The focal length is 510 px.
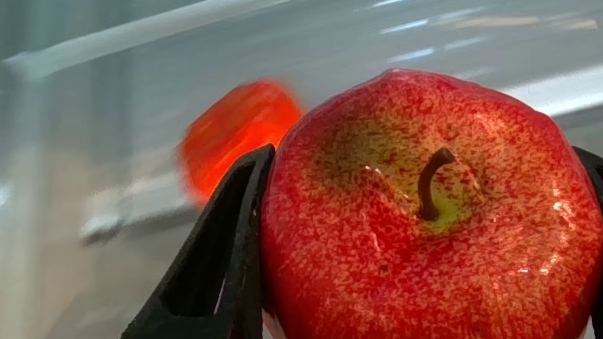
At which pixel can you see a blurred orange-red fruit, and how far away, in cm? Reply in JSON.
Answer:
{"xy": [231, 129], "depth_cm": 29.9}

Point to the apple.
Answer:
[430, 241]

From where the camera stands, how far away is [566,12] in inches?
12.66

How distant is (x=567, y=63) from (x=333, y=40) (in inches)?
6.33

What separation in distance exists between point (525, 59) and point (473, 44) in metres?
0.036

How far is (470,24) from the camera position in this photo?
34.1 cm

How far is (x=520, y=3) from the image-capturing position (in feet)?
1.096

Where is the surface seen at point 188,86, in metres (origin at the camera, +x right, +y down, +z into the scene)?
(-0.079, -0.060, 0.390)

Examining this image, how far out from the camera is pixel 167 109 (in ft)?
1.279

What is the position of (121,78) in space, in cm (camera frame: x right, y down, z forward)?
(-12.2, -6.3, 38.1)

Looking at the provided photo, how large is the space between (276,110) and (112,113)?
15.4cm

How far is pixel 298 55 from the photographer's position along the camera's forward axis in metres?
0.374

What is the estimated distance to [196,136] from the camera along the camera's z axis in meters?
0.313

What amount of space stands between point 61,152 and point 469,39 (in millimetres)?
292

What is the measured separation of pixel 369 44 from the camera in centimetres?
35.8

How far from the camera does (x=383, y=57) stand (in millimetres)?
351
